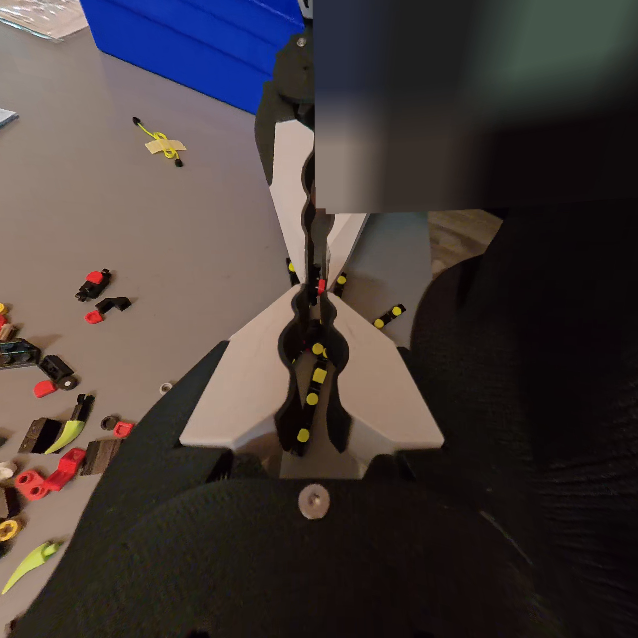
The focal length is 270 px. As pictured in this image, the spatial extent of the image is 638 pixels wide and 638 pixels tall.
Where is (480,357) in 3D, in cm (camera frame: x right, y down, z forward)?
(12.2, 2.9, 20.2)

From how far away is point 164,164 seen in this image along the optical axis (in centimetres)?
25.9

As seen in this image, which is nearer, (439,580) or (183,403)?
(439,580)

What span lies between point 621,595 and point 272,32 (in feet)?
1.55

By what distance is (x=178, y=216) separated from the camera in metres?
0.23

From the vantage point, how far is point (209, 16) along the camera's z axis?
0.886 feet

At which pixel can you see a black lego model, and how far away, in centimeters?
(312, 397), 18.6 centimeters

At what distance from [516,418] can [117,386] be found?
0.24 meters

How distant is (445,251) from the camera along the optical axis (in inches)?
61.92

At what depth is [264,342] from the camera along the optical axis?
0.315ft

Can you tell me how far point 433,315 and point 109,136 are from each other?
35.2cm

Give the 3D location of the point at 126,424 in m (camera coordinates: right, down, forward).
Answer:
(-0.109, 0.060, 0.151)

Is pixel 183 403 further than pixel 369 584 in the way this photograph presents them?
Yes

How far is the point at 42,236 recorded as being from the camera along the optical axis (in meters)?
0.19

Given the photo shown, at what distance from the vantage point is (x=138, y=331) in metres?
0.18

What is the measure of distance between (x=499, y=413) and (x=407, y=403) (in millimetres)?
142

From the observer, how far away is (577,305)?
0.17m

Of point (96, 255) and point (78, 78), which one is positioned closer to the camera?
point (96, 255)
